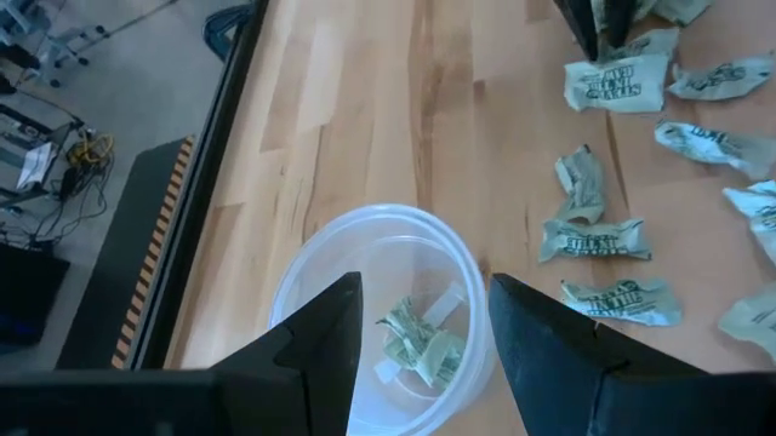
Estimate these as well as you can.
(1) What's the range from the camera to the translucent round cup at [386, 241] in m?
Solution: about 0.199 meters
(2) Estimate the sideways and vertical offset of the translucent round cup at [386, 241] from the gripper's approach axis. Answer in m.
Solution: 0.013 meters left, 0.022 meters down
